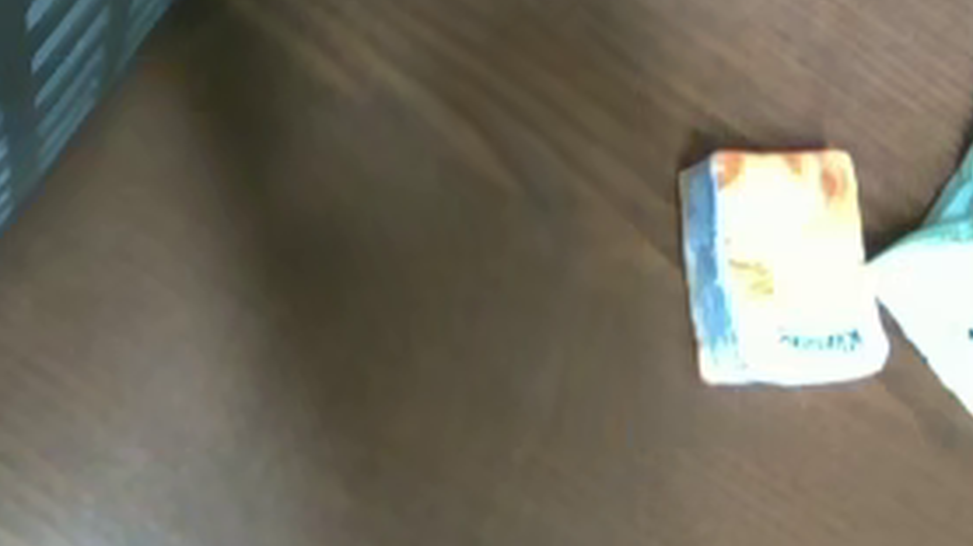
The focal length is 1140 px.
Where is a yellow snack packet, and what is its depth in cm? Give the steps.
Location: (785, 323)
Endpoints: (765, 156), (798, 384)
Size in pixels = sqrt((798 - 765)**2 + (384 - 156)**2) = 230 px
Physical size ~ 7.4 cm
Distance from the camera = focal length * physical size / size in pixels = 1140 * 7.4 / 230 = 36.7 cm
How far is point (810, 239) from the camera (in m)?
0.370
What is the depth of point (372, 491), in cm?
34.5
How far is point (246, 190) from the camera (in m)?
0.361
